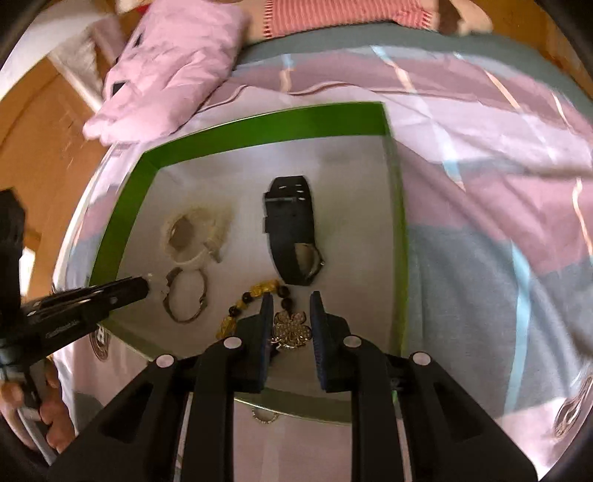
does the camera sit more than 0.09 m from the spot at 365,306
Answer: yes
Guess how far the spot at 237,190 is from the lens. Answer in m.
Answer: about 0.239 m
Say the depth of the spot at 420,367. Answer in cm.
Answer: about 6.0 cm
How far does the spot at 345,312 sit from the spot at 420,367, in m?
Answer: about 0.097 m
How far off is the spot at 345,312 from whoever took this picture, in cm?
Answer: about 15.7 cm
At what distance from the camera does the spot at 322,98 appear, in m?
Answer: about 0.270 m
